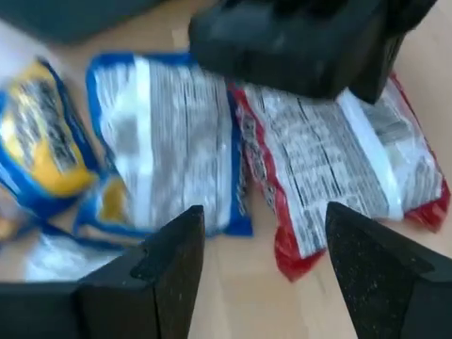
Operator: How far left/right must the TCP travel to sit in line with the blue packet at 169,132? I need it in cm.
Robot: In the left-right direction, the blue packet at 169,132 is displaced from the claw by 5.2 centimeters to the left.
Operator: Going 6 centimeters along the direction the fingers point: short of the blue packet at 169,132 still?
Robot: Yes.
